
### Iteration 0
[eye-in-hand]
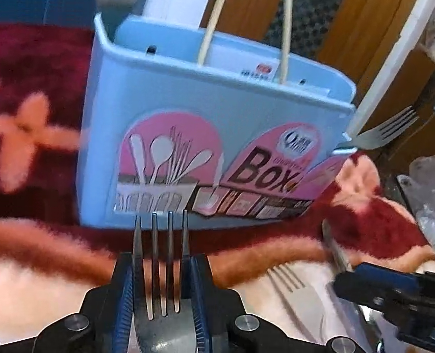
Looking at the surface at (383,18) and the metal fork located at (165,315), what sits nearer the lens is the metal fork located at (165,315).

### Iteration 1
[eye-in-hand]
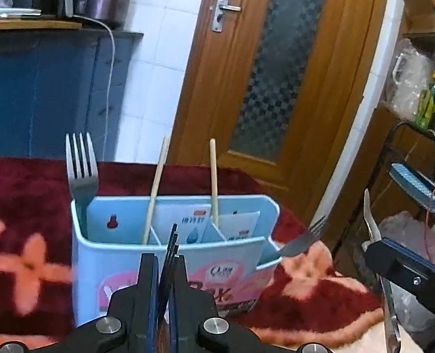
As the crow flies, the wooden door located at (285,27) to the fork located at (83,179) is 136.2 cm.
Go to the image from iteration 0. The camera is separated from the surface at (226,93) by 13.5 cm.
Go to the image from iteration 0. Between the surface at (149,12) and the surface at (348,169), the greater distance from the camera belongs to the surface at (149,12).
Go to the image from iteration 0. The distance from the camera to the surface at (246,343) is 7.2 cm.
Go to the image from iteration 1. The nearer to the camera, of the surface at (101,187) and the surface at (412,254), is the surface at (412,254).
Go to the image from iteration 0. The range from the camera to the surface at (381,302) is 17.0 cm.
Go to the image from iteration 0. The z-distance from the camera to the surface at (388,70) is 129.4 cm.
